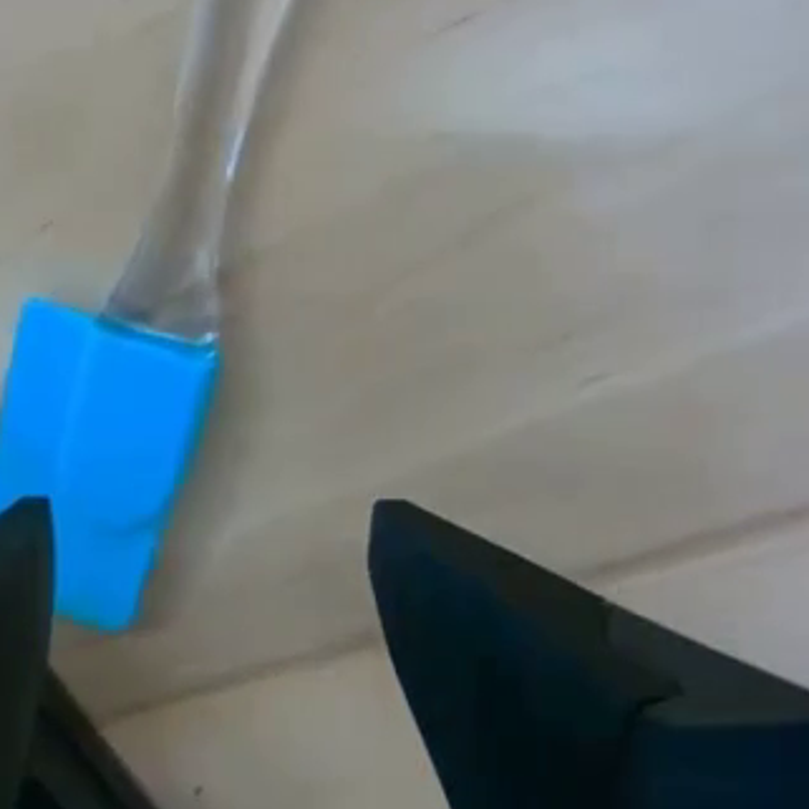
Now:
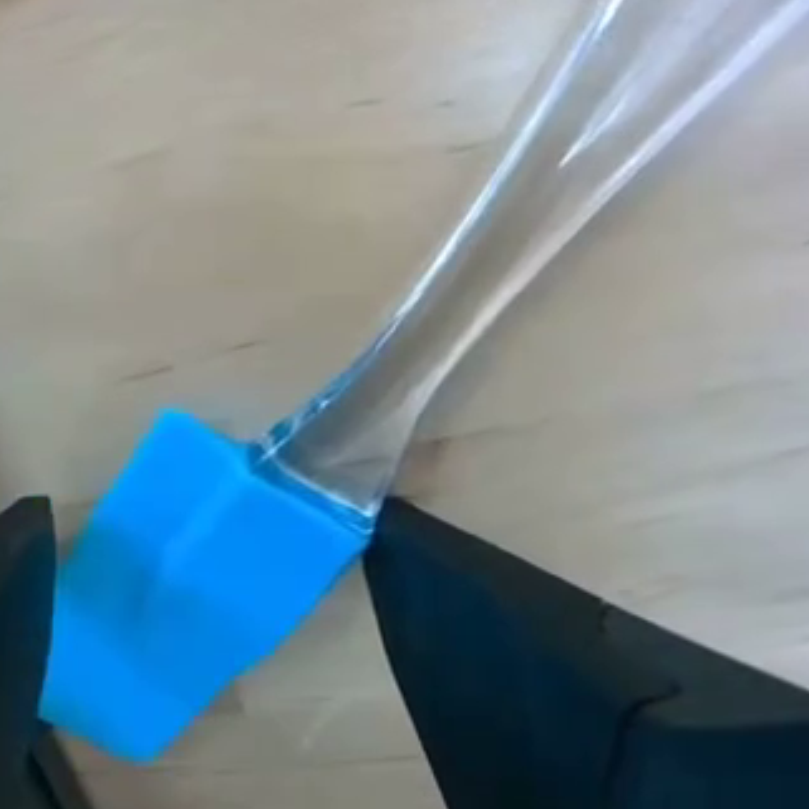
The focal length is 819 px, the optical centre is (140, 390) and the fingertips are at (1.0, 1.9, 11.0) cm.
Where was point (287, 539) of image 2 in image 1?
[150, 380]
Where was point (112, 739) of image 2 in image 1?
[72, 606]
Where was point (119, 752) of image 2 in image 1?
[81, 617]
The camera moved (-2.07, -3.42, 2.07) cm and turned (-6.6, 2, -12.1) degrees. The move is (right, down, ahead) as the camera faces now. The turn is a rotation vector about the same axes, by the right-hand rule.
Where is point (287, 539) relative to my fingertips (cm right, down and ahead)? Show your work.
Match in image 1: (150, 380)
Lens distortion: small
Corrected for the turn = (150, 380) rotated by (6.6, -2, 12.1) degrees = (133, 285)
Parallax in y = 285 - 539 = -254 px
Pixels from centre = 285 - 390 = -105 px
Depth = (focal length * move down - pixels from centre * move ahead) / parallax = (819 * (-3.42) - (-105) * 2.07) / (-254) = (-2800.98 - (-217.35)) / (-254) = -2583.63 / (-254) = 10.2 cm
Right of the camera = (x - centre x) * depth / focal length = (287 - 140) * 10.2 / 819 = 1.8 cm
Down from the camera = (y - centre y) * depth / focal length = (539 - 390) * 10.2 / 819 = 1.9 cm
From the fingertips = (right, down, depth) - fingertips = (1.8, 1.9, 10.2) - (1.0, 1.9, 11.0) = (0.8, 0.0, -0.8) cm
If I closed now, would that point be between the fingertips? yes
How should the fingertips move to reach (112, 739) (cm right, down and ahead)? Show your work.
Match in image 1: (72, 606)
Lens distortion: small
Corrected for the turn = (72, 606) rotated by (6.6, -2, 12.1) degrees = (12, 488)
Parallax in y = 488 - 739 = -251 px
Pixels from centre = 488 - 390 = 98 px
Depth = (focal length * move down - pixels from centre * move ahead) / parallax = (819 * (-3.42) - 98 * 2.07) / (-251) = (-2800.98 - 202.86) / (-251) = -3003.84 / (-251) = 12.0 cm
Right of the camera = (x - centre x) * depth / focal length = (112 - 140) * 12.0 / 819 = -0.4 cm
Down from the camera = (y - centre y) * depth / focal length = (739 - 390) * 12.0 / 819 = 5.1 cm
From the fingertips = (right, down, depth) - fingertips = (-0.4, 5.1, 12.0) - (1.0, 1.9, 11.0) = (-1.4, 3.2, 1.0) cm
If I closed now, would that point be between the fingertips? no
